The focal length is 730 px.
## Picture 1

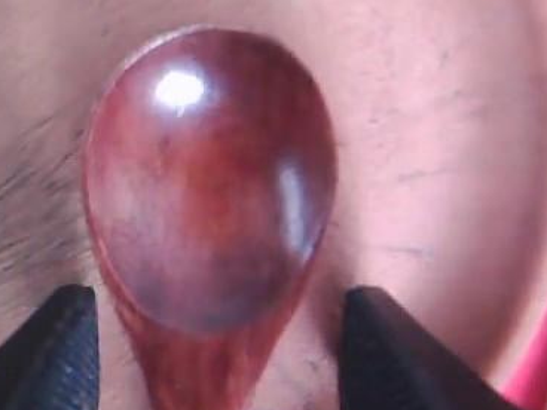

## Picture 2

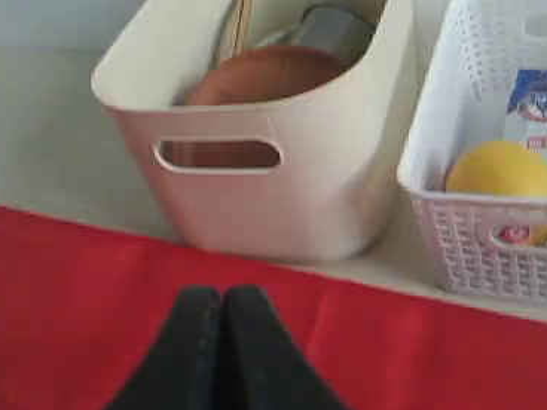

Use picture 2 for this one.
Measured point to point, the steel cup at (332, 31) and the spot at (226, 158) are fourteen centimetres apart.
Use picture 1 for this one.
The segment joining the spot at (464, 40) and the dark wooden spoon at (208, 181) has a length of five centimetres.
